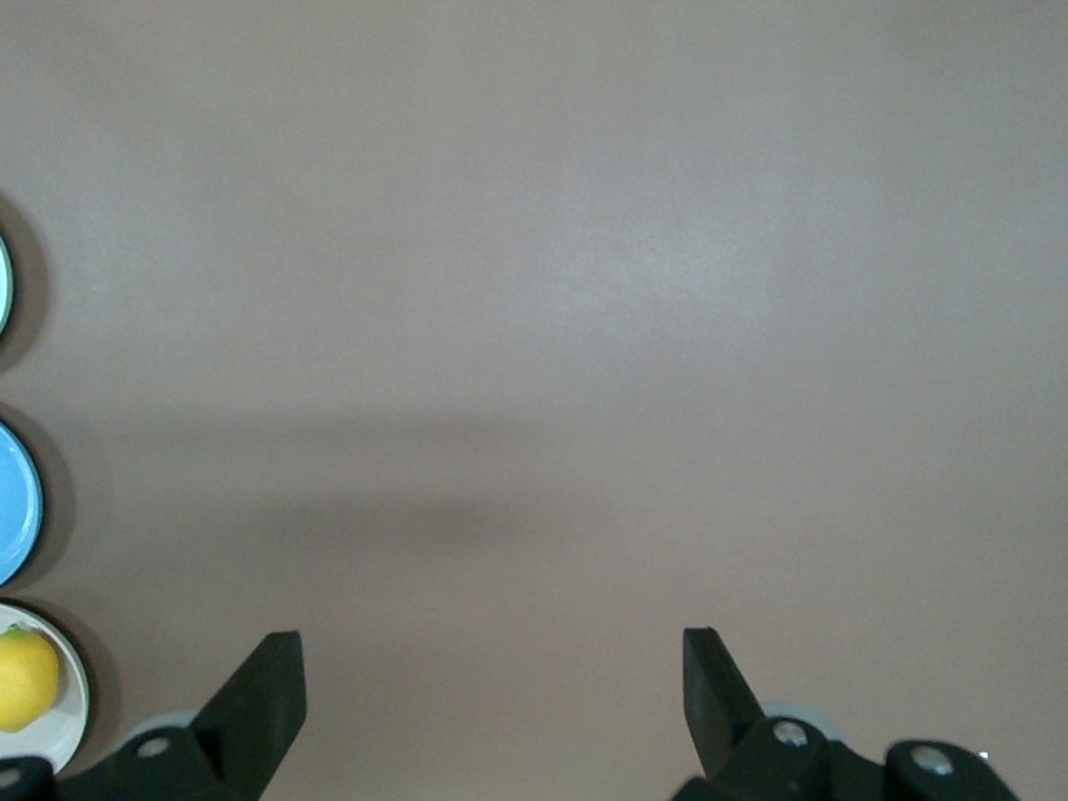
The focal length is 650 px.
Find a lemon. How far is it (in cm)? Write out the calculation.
Pixel: (25, 676)
Edge pixels: (30, 631), (30, 721)
Size in the image = 721 - 631 = 90 px
Physical size ≈ 7.9 cm
Depth = focal length · physical size / size in the image = 650 · 7.9 / 90 = 57.1 cm
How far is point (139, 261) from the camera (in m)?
0.583
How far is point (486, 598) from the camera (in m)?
0.610
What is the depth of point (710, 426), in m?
0.588
